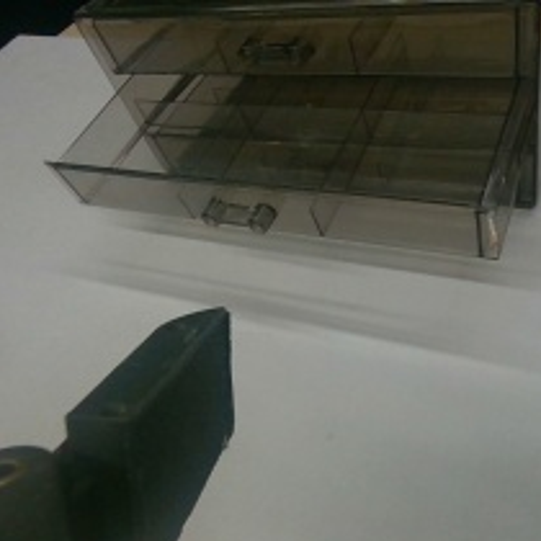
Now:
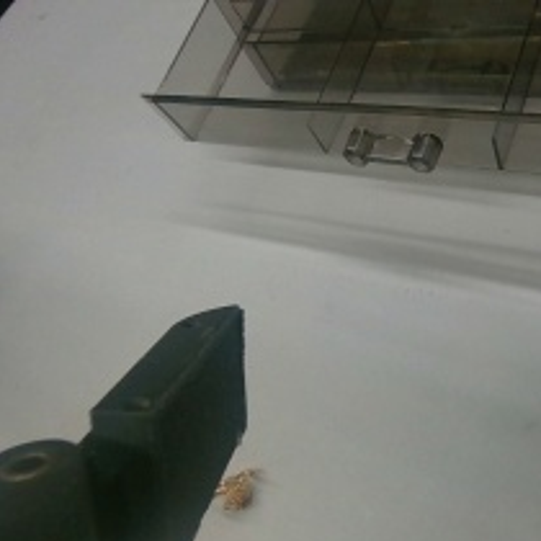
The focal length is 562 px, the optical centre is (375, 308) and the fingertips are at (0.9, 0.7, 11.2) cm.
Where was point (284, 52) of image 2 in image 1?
[180, 145]
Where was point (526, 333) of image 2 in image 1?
[339, 366]
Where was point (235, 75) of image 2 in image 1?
[133, 157]
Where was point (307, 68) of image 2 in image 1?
[196, 157]
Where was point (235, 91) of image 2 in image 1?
[127, 166]
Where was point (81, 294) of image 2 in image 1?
out of view
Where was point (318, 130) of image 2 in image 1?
[186, 199]
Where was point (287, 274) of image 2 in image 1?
[154, 318]
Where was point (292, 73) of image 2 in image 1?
[185, 161]
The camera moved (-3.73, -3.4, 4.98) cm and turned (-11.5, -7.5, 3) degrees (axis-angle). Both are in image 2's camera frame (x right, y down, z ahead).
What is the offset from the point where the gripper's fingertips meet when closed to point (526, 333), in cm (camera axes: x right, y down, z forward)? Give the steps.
Match in image 1: (339, 366)
Lens distortion: small
Corrected for the turn = (339, 366) rotated by (11.5, 7.5, -3) degrees = (413, 253)
Shift in x = 413 - 526 = -113 px
Pixels from centre = 413 - 375 = 38 px
Depth = (focal length · move right - pixels from centre · move ahead) / shift = (562 · (-3.73) - 38 · 4.98) / (-113) = (-2096.26 - 189.24) / (-113) = -2285.5 / (-113) = 20.2 cm
Right of the camera = (x - centre x) · depth / focal length = (526 - 375) · 20.2 / 562 = 5.4 cm
Down from the camera = (y - centre y) · depth / focal length = (333 - 308) · 20.2 / 562 = 0.9 cm
From the fingertips = (right, down, depth) - fingertips = (5.4, 0.9, 20.2) - (0.9, 0.7, 11.2) = (4.5, 0.2, 9.0) cm
Would closing now pinch that exact spot? no
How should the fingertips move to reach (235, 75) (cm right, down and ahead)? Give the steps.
Match in image 1: (133, 157)
Lens distortion: small
Corrected for the turn = (133, 157) rotated by (11.5, 7.5, -3) degrees = (191, 50)
Shift in x = 191 - 235 = -44 px
Pixels from centre = 191 - 375 = -184 px
Depth = (focal length · move right - pixels from centre · move ahead) / shift = (562 · (-3.73) - (-184) · 4.98) / (-44) = (-2096.26 - (-916.32)) / (-44) = -1179.94 / (-44) = 26.8 cm
Right of the camera = (x - centre x) · depth / focal length = (235 - 375) · 26.8 / 562 = -6.7 cm
Down from the camera = (y - centre y) · depth / focal length = (75 - 308) · 26.8 / 562 = -11.1 cm
From the fingertips = (right, down, depth) - fingertips = (-6.7, -11.1, 26.8) - (0.9, 0.7, 11.2) = (-7.6, -11.8, 15.6) cm
Would closing now pinch that exact spot? no
